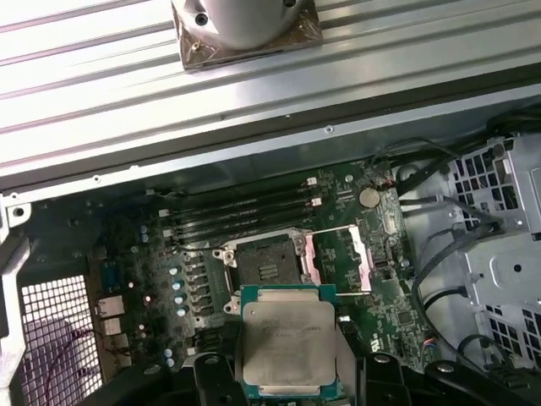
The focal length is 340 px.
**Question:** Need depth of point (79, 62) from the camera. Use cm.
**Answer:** roughly 37.8 cm

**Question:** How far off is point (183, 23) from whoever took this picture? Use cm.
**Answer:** roughly 36.0 cm

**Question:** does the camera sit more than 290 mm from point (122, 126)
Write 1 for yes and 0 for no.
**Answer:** 1

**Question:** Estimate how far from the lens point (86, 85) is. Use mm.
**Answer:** roughly 378 mm

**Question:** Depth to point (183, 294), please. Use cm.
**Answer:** roughly 33.3 cm

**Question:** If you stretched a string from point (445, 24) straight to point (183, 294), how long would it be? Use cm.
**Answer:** roughly 40.7 cm

